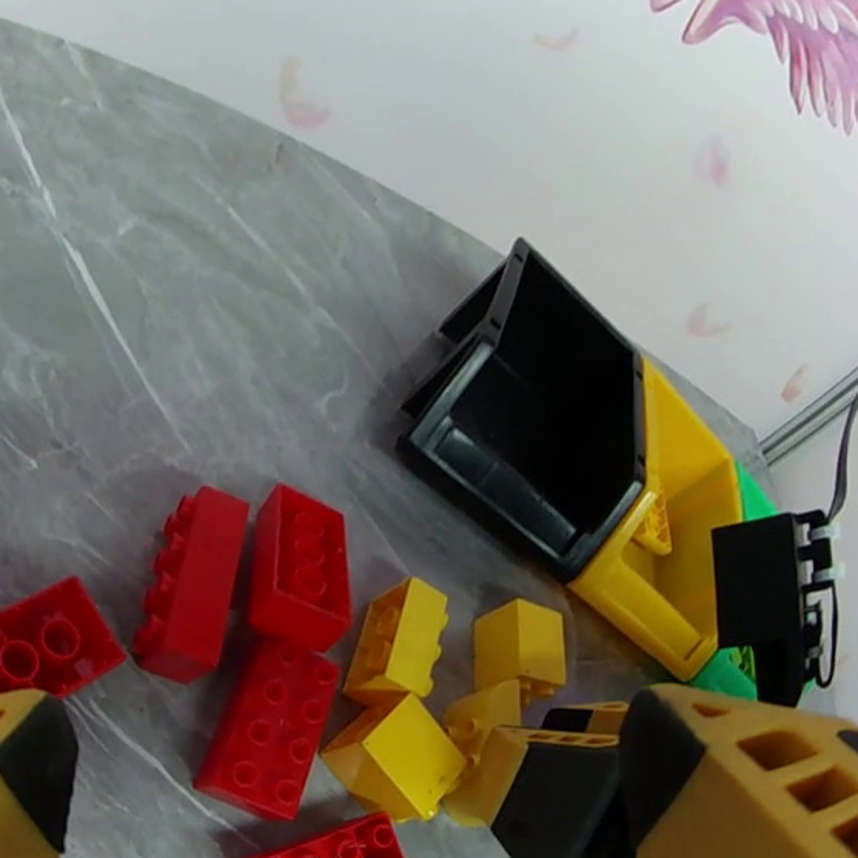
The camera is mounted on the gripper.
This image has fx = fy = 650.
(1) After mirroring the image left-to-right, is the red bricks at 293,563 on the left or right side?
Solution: Right.
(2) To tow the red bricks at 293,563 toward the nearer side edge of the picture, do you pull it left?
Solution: Yes.
